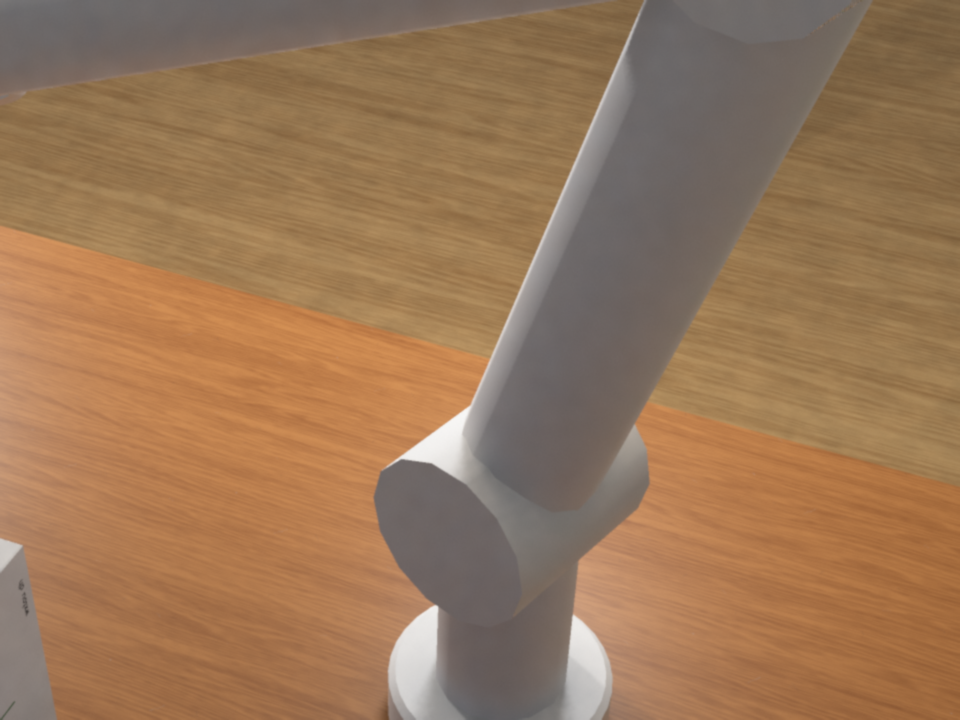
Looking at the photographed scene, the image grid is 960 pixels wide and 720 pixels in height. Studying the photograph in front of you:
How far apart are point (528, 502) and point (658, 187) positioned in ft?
0.685

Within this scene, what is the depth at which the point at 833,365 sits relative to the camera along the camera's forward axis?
2.607m

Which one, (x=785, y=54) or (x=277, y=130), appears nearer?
(x=785, y=54)

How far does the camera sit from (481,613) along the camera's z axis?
2.644 ft

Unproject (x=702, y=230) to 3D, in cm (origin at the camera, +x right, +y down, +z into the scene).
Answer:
(8.7, -5.1, 63.3)

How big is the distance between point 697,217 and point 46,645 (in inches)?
20.85

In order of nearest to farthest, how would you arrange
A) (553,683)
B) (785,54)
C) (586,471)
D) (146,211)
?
1. (785,54)
2. (586,471)
3. (553,683)
4. (146,211)

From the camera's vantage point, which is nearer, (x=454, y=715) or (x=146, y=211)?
(x=454, y=715)

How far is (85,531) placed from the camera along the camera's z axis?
103.8 cm

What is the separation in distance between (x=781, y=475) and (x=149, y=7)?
0.604m

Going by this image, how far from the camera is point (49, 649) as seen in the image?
0.961m

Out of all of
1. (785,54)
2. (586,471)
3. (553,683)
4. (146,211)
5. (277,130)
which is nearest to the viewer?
(785,54)

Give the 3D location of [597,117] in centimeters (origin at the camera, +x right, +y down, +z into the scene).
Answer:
(4.7, -9.6, 64.1)

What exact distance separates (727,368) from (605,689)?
1.722 m

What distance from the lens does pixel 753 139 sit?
597mm

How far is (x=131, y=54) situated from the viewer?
0.685m

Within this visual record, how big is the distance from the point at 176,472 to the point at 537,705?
0.327 meters

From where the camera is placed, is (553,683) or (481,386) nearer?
(481,386)

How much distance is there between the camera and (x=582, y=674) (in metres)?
0.916

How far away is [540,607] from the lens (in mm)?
836

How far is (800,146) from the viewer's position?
314.0 cm

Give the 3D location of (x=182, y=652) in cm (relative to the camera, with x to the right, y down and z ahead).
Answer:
(-17.7, 17.4, 96.3)

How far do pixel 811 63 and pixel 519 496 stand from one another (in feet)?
0.913
